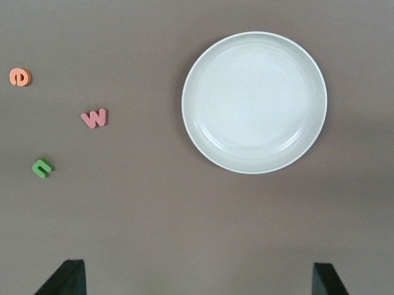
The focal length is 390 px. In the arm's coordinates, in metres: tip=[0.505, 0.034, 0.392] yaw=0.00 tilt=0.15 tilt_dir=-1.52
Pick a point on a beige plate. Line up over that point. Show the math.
Beige plate: pixel (255, 104)
Spot straight below the gripper: (215, 101)
Gap right in the image ≈ 0.056 m
Gap up in the image ≈ -0.004 m
Image right, in the arm's axes = (cos(yaw), sin(yaw)) = (cos(0.00), sin(0.00)) = (1.000, 0.000)
Image up, in the arm's axes = (-sin(yaw), cos(yaw)) = (0.000, 1.000)
Move = gap right · image right + gap up · image up = 0.056 · (1.000, 0.000) + (-0.004) · (0.000, 1.000) = (0.056, -0.004) m
Goal = tip + move = (0.505, 0.034) + (0.056, -0.004) = (0.561, 0.030) m
Length of the move = √(0.056² + (-0.004)²) = 0.056 m
Already lined up (within 0.02 m)? 0.056 ≥ 0.02, so no
